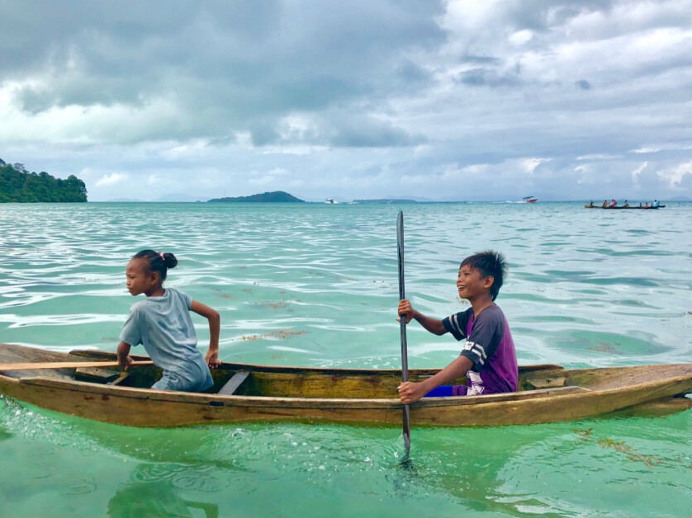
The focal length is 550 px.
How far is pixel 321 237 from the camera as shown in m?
31.0

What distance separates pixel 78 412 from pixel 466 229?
3563 cm

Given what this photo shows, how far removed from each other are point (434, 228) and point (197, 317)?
3239 centimetres

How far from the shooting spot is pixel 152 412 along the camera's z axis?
16.1 ft

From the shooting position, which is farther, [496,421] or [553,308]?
[553,308]

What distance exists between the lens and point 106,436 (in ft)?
16.3

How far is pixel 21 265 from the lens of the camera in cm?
1638

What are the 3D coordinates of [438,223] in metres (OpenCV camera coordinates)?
(8.55, -3.28, 50.89)

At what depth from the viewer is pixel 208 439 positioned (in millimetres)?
4851

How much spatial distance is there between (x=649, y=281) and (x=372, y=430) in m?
11.8

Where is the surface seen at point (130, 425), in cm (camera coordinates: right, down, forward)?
(-198, 154, 503)

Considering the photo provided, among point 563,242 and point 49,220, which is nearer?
point 563,242

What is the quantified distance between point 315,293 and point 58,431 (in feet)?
25.7

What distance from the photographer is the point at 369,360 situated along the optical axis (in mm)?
7667

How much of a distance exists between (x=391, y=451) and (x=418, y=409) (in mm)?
421

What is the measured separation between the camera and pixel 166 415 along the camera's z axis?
193 inches

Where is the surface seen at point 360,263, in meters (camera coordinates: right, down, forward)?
(0.48, 0.16, 18.27)

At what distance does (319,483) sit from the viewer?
419 cm

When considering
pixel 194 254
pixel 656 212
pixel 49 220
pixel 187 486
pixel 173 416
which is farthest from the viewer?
pixel 656 212

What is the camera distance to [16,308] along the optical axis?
409 inches

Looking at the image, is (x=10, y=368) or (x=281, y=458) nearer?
(x=281, y=458)

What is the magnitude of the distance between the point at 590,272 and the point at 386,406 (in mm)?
12774

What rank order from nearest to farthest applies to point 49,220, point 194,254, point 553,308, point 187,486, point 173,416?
1. point 187,486
2. point 173,416
3. point 553,308
4. point 194,254
5. point 49,220
